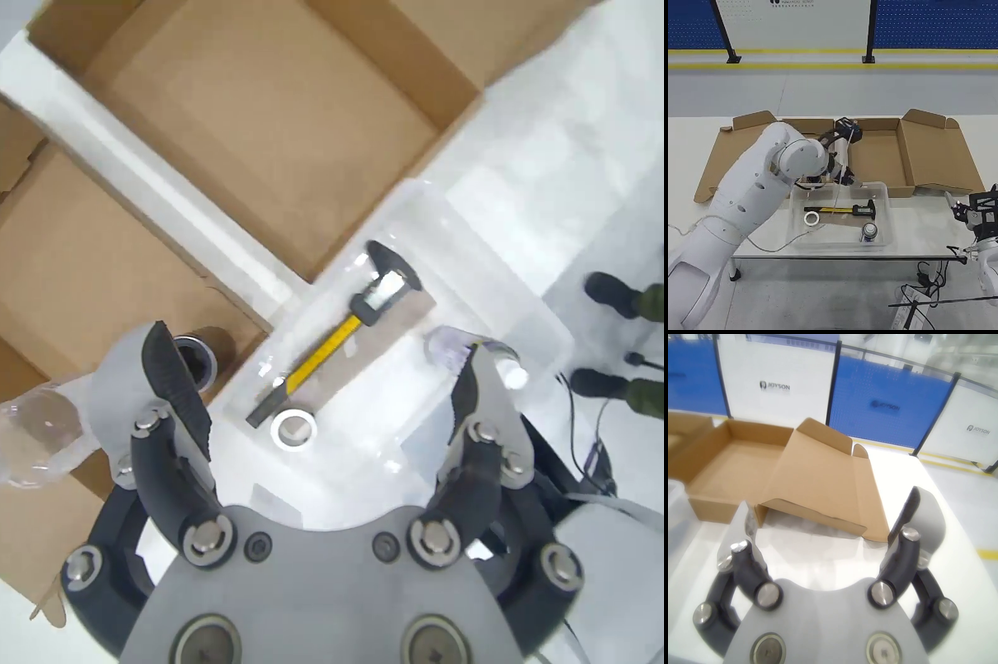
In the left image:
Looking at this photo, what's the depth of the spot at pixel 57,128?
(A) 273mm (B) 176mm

A

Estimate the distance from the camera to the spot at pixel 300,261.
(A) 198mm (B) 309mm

B

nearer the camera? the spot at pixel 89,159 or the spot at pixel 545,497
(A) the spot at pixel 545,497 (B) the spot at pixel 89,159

B

